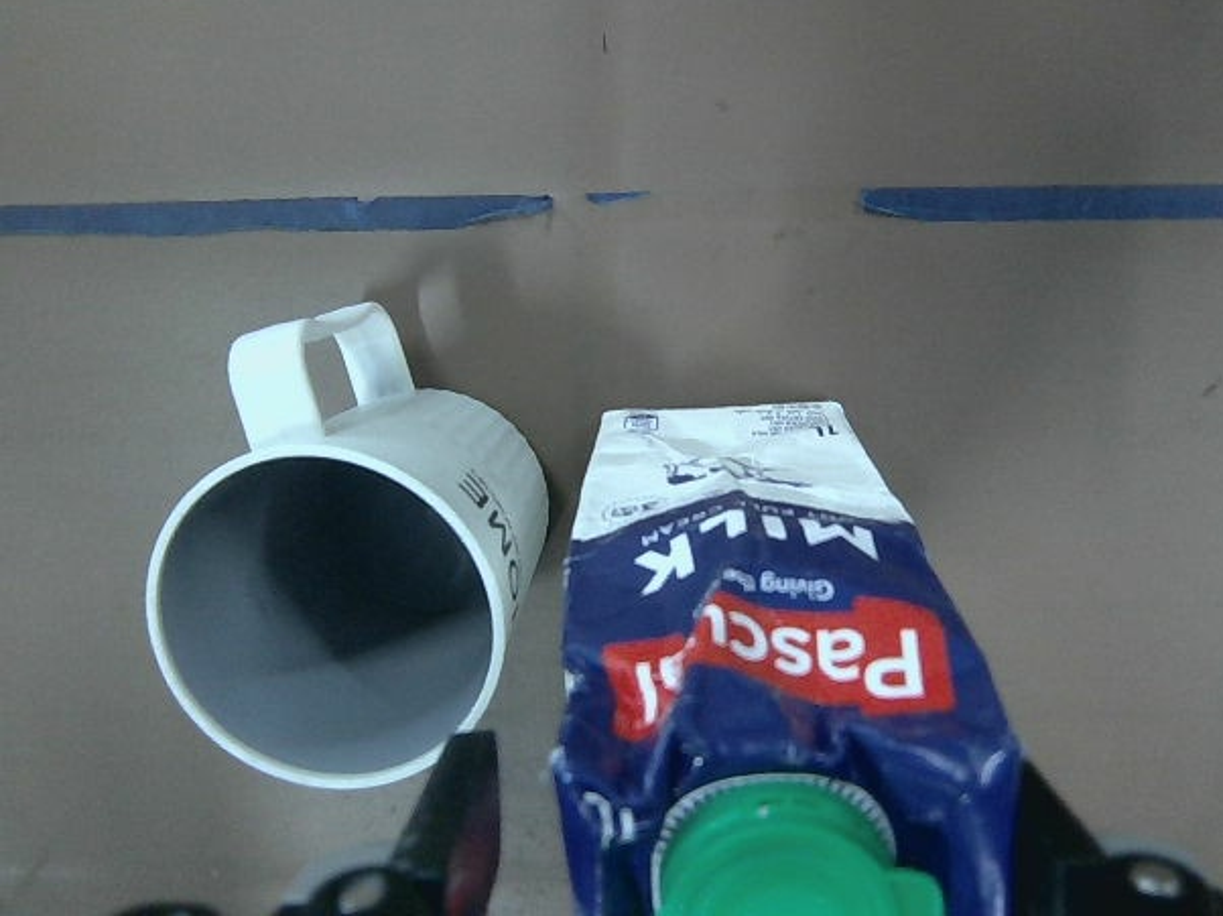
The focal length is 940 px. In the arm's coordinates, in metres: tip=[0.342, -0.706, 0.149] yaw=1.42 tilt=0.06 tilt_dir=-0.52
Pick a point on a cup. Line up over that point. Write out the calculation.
Cup: at (340, 575)
Going straight down, the gripper lands at: (703, 537)
Error right in the image ≈ -0.114 m
Error up in the image ≈ -0.006 m
Image right, in the arm's axes = (cos(yaw), sin(yaw)) = (cos(1.42), sin(1.42)) = (0.150, 0.989)
Image up, in the arm's axes = (-sin(yaw), cos(yaw)) = (-0.989, 0.150)
Move = error right × image right + error up × image up = -0.114 × (0.150, 0.989) + (-0.006) × (-0.989, 0.150) = (-0.011, -0.114) m
Target = tip + move = (0.342, -0.706) + (-0.011, -0.114) = (0.331, -0.820) m
Length of the move = √((-0.011)² + (-0.114)²) = 0.115 m
Lined up already (within 0.02 m)? 0.115 ≥ 0.02, so no
